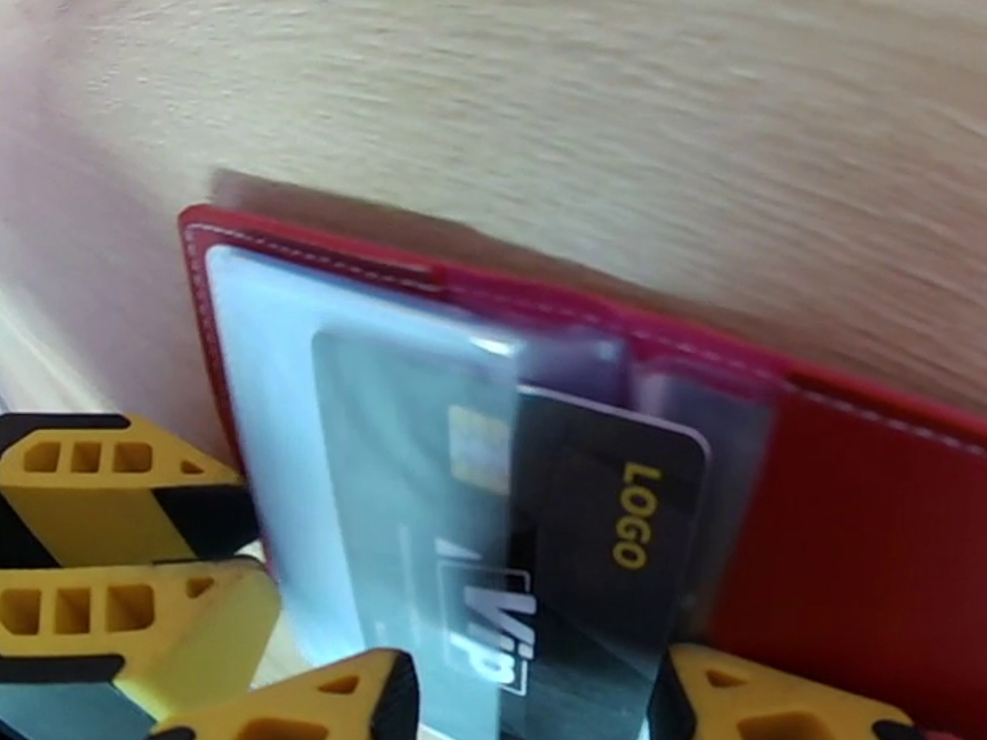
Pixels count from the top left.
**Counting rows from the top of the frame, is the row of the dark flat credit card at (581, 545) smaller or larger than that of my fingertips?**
smaller

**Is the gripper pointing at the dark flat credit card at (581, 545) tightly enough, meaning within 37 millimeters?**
yes

